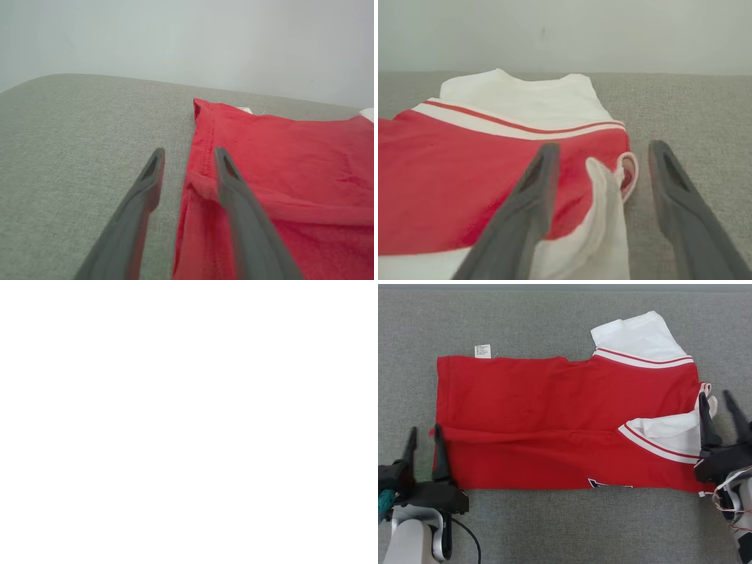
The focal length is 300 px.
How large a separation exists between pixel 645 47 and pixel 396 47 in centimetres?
38.9

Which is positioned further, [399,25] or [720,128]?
[399,25]

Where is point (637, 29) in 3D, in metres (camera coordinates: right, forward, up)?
(0.102, 0.419, 0.158)

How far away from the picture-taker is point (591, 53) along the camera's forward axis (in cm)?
45.6

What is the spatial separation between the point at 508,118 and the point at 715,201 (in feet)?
0.528

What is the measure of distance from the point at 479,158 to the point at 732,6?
37.3cm

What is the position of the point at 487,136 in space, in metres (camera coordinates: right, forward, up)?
(-0.053, 0.225, 0.002)

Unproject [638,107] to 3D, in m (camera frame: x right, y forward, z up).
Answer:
(0.059, 0.238, 0.027)

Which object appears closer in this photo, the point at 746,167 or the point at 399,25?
the point at 746,167

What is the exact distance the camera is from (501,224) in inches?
3.12

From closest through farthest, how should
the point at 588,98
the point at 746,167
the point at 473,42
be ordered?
the point at 746,167 → the point at 588,98 → the point at 473,42

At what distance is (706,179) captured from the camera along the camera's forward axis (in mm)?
162

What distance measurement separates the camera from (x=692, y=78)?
0.291 meters

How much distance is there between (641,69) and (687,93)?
208 millimetres

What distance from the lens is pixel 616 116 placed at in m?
0.230

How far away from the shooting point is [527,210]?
0.083 m

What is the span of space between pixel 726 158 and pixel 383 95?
0.992ft

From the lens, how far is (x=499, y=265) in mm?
70

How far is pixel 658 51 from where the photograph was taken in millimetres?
429

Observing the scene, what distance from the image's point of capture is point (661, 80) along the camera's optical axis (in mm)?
289

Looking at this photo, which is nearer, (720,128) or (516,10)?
(720,128)

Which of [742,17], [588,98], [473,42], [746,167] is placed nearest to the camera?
[746,167]

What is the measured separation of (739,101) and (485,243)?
234mm
